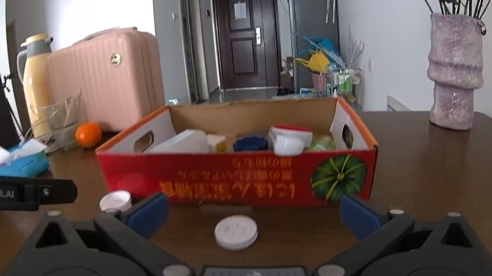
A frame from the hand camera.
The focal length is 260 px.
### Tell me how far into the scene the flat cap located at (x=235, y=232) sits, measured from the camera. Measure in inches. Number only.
9.3

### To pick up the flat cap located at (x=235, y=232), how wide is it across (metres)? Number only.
0.042

